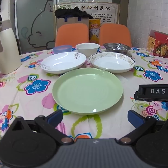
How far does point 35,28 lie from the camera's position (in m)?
1.338

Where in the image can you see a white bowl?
(87, 49)

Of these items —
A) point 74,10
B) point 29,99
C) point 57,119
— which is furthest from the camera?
point 74,10

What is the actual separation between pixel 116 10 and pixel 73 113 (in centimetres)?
158.3

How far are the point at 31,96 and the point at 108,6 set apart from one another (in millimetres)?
1533

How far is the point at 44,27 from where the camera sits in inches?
53.19

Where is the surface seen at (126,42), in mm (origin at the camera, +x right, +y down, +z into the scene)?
(462, -467, 992)

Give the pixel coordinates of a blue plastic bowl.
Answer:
(62, 49)

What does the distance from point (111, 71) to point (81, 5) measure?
1384 mm

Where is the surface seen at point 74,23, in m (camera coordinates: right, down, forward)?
(-0.119, -0.638, 0.942)

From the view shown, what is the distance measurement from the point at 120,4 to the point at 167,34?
1.057 meters

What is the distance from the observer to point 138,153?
1.62 inches

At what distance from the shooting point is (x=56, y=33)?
133.1 centimetres

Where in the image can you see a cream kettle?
(5, 50)

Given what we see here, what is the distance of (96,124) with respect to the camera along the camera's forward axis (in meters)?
0.188

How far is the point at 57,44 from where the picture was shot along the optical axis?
1.002 metres

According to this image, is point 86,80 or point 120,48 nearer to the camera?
point 86,80

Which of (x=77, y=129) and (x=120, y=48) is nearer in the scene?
(x=77, y=129)

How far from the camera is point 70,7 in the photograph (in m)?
1.160

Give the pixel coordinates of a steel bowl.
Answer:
[116, 48]

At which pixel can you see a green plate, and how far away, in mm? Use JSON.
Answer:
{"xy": [87, 91], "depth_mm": 272}

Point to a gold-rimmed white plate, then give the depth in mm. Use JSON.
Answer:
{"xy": [112, 61], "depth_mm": 421}

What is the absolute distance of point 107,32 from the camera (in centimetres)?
97.2
